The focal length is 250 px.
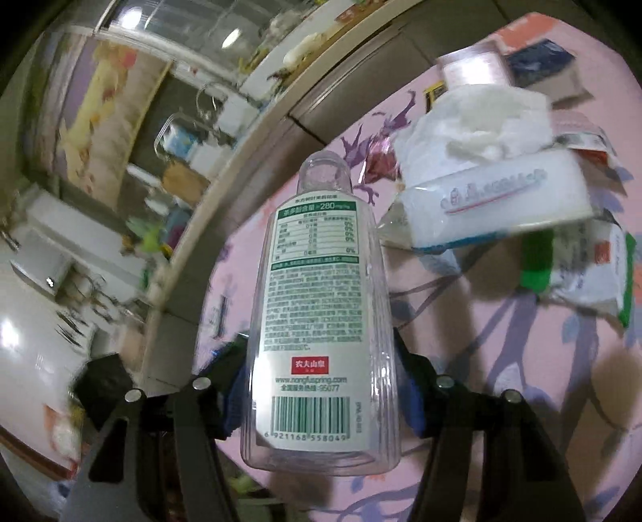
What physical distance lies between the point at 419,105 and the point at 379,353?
348 mm

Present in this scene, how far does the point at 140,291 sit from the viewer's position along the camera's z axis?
1417 mm

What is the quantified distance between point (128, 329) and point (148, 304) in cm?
22.2

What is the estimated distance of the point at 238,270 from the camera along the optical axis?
58.1 centimetres

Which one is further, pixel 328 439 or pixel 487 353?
pixel 487 353

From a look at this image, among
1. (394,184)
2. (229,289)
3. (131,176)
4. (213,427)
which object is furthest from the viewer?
(131,176)

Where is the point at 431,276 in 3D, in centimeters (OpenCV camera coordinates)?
(8.9, 0.3, 18.8)

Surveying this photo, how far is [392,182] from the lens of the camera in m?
0.263

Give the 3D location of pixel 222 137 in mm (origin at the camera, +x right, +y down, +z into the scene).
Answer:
(-421, -571, 868)

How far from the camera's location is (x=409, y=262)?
0.210 metres

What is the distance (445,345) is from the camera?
0.520ft

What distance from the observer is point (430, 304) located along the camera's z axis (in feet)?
0.591

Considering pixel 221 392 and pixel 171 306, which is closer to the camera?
pixel 221 392

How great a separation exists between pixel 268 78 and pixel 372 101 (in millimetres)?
564

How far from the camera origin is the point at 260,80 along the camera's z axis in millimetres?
791

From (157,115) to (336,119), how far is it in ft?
3.436

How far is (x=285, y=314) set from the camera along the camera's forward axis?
93 millimetres

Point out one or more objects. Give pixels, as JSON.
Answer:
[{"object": "white pack", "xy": [494, 201]}, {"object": "clear bottle", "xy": [321, 301]}]
